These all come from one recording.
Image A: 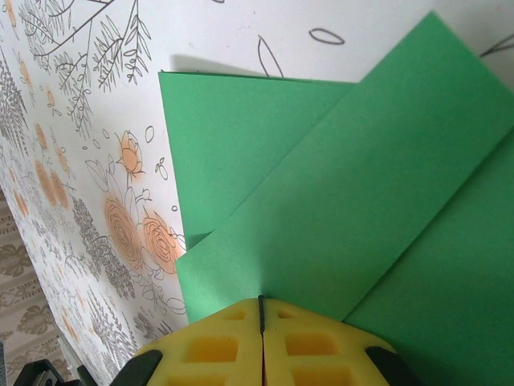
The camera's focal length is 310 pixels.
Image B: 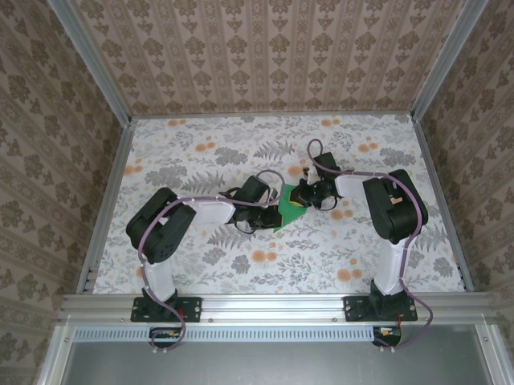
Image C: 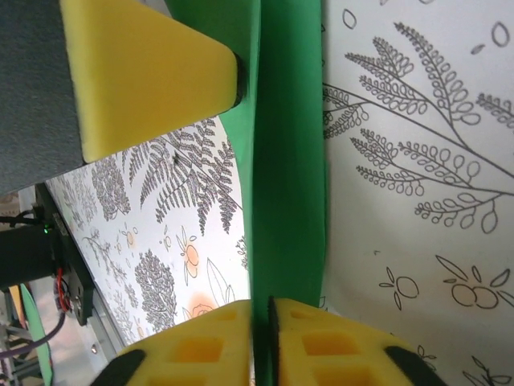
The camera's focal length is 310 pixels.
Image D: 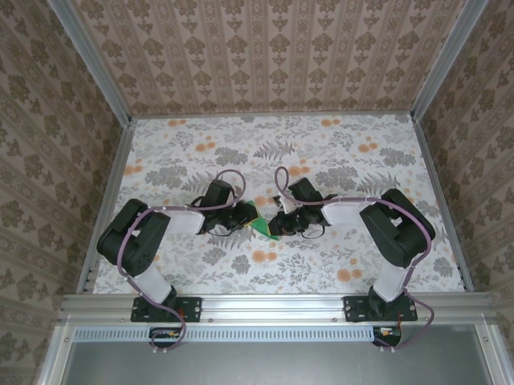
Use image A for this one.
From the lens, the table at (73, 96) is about 15.0 cm away.
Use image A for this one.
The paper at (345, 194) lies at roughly 6.1 cm from the camera.
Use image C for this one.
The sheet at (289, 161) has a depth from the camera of 9.4 cm.
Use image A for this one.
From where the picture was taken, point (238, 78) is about 7.1 cm away.
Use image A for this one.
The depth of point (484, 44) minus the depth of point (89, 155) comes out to -11.9 cm.
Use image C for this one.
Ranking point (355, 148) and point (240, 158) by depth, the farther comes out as point (240, 158).
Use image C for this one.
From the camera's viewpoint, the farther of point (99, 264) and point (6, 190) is point (99, 264).
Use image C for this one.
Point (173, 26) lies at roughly 6.6 cm from the camera.
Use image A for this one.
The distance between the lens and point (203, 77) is 7.8 cm.
